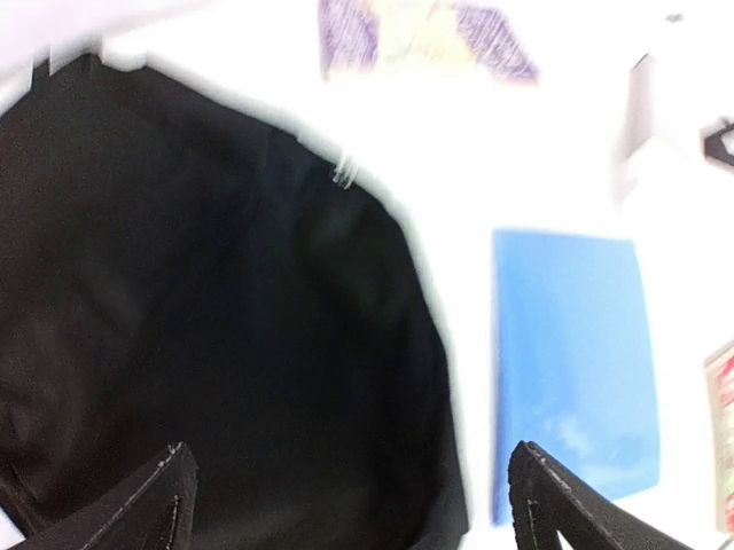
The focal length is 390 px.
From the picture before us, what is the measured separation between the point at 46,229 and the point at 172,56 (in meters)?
0.209

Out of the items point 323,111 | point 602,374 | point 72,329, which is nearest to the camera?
point 72,329

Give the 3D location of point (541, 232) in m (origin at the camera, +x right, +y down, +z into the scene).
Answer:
(0.157, -0.030, 0.306)

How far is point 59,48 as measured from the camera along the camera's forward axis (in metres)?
0.321

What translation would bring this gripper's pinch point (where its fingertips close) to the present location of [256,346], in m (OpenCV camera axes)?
(-0.063, -0.003, 0.139)

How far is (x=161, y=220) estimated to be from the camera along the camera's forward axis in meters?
0.261

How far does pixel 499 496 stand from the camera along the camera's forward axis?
23.5 centimetres

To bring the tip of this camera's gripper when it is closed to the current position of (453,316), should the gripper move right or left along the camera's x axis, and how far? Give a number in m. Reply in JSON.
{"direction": "right", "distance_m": 0.070}

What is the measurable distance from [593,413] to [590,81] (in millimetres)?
370

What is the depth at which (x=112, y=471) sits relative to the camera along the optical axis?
20.7 cm

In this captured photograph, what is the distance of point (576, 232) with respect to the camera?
311 millimetres

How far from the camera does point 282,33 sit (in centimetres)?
34.4

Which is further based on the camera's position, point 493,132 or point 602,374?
point 493,132

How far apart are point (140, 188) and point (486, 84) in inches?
12.94

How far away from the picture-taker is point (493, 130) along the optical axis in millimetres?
331

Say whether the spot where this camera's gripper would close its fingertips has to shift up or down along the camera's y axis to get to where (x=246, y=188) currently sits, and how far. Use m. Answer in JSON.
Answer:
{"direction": "up", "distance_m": 0.110}

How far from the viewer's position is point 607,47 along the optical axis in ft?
1.335

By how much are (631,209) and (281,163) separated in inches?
13.21

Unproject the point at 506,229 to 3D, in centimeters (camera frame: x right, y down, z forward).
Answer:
(12.2, -3.1, 30.3)

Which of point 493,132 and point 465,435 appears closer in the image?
point 465,435

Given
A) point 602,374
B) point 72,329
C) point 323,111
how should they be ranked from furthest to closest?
point 323,111 → point 602,374 → point 72,329

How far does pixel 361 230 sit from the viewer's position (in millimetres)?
271

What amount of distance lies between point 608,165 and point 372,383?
0.324 metres

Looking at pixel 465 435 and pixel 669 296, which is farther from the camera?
pixel 669 296

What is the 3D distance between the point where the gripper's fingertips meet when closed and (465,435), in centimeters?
19.1

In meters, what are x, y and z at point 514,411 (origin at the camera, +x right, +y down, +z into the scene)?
(0.113, 0.103, 0.252)

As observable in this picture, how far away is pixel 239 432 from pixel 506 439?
181 millimetres
